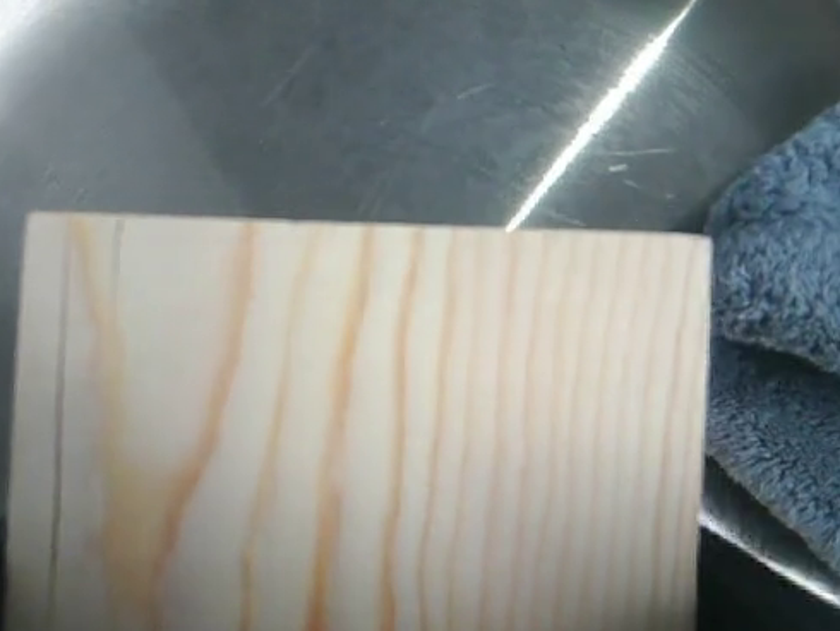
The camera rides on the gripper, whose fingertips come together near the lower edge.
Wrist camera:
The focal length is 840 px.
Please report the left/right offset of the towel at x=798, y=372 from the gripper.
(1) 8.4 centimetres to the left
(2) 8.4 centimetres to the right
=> (2)
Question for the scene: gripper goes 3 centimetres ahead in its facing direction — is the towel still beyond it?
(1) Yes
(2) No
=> (1)
